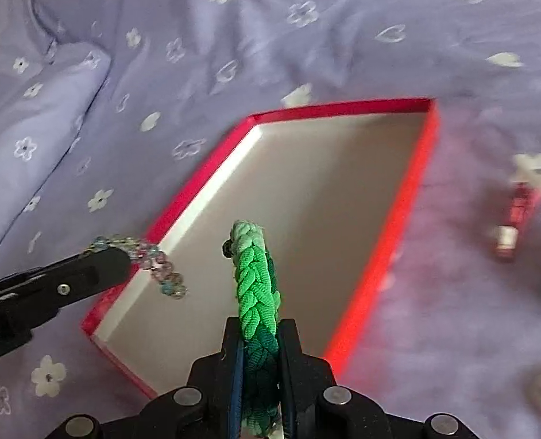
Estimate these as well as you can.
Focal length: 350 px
Between the spot at x=255, y=106 and the spot at x=30, y=136, the one closer to the camera is the spot at x=255, y=106.
The extra depth of the spot at x=490, y=60 over the spot at x=112, y=415 is 0.071 metres.
Given the spot at x=538, y=236 and the spot at x=51, y=408, the farther one from the lens is the spot at x=51, y=408.
The spot at x=453, y=353 appears at a camera distance of 0.154 metres.
The estimated distance from the spot at x=255, y=106 to the spot at x=112, y=415 is 0.369 metres.
